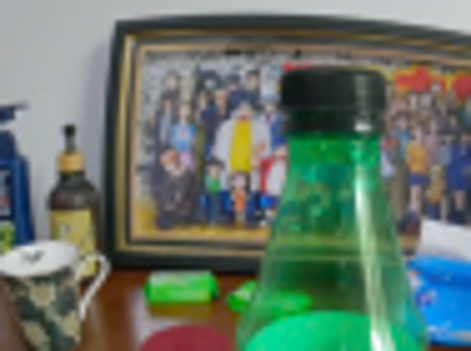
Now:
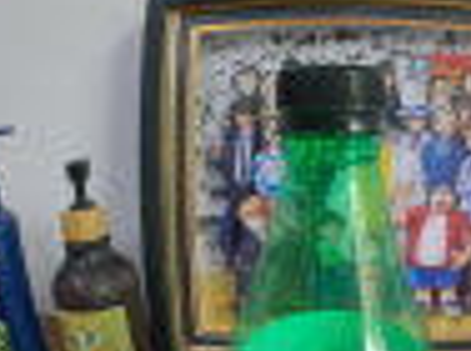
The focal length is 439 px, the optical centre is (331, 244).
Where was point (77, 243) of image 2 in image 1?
[66, 171]
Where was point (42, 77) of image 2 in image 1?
[39, 71]
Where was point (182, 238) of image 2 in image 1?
[127, 176]
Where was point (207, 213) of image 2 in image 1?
[143, 161]
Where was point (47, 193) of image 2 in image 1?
[38, 151]
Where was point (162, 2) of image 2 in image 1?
[123, 29]
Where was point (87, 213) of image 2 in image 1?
[73, 155]
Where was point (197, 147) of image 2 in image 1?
[139, 120]
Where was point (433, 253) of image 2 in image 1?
[277, 187]
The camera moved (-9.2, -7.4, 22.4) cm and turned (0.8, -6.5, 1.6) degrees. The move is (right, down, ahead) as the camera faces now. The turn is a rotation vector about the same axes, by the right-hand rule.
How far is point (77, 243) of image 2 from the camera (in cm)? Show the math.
Match in image 1: (66, 171)
Lens distortion: too large to triangulate
Depth ≈ 28.5 cm
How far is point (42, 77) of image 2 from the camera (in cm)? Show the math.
Match in image 1: (39, 71)
Lens distortion: too large to triangulate
Depth ≈ 39.4 cm
